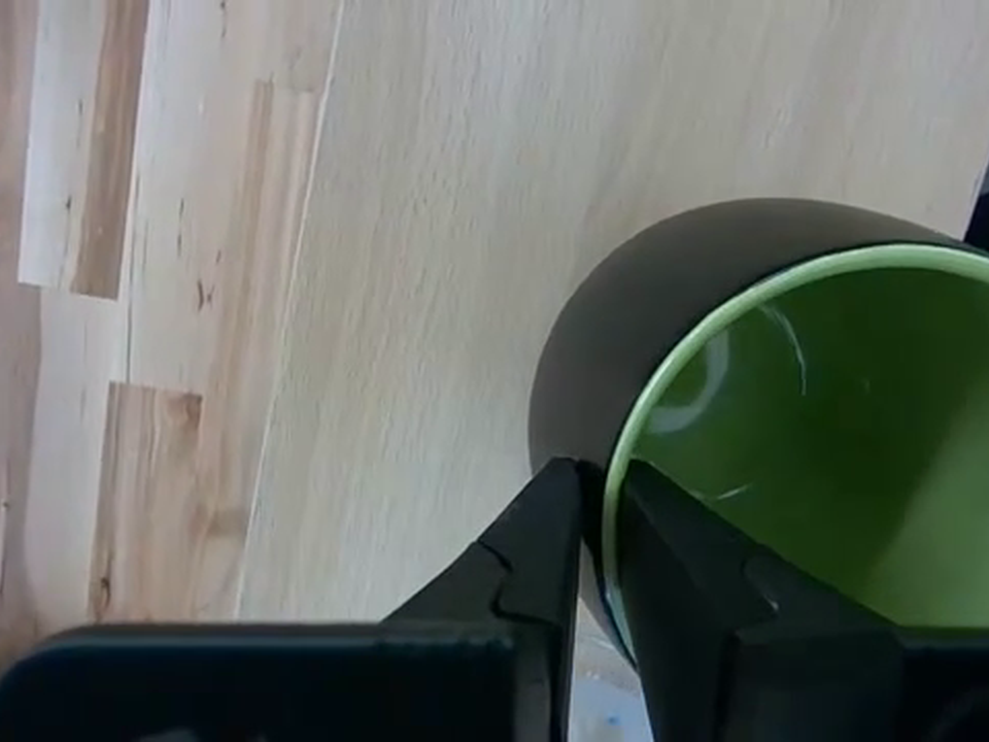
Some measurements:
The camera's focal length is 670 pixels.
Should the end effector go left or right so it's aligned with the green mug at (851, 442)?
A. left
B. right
B

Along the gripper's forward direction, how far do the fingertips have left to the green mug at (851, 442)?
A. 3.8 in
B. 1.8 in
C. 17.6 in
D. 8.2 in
B

